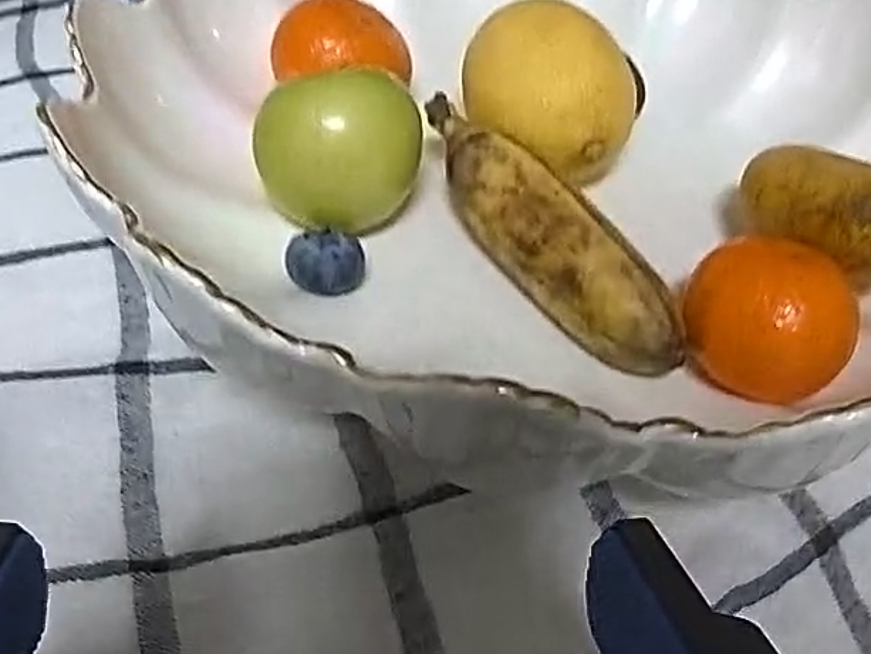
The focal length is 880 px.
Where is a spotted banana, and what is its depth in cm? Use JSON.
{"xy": [560, 243], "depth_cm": 21.9}
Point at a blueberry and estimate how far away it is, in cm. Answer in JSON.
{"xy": [326, 260], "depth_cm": 23.3}
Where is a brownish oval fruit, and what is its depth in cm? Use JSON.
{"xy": [837, 211], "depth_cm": 19.2}
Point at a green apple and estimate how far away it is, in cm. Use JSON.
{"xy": [340, 151], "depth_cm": 23.3}
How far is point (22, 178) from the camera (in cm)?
29.9
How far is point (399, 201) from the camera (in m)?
0.244
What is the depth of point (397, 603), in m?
0.182
